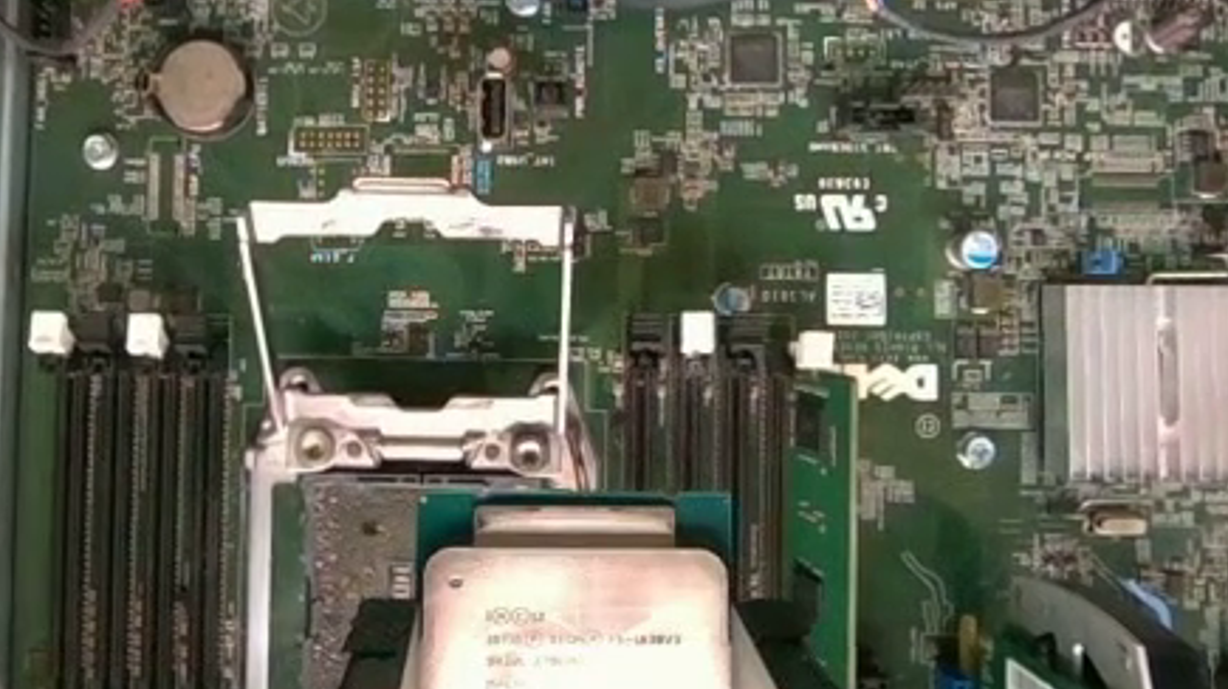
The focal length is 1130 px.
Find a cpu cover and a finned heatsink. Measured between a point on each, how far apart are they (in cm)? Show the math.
Cpu cover: at (407, 204), depth ~ 24.6 cm
Finned heatsink: at (1156, 379), depth ~ 23.3 cm
Gap in the image plane ~ 16.2 cm
Depth gap = 24.6 - 23.3 = 1.3 cm
Straight-line distance = sqrt(gap in the image plane**2 + depth gap**2) = sqrt(16.2**2 + 1.3**2) = 16.3 cm
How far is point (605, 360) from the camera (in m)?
0.246
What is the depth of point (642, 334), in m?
0.230
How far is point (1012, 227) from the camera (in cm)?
24.7
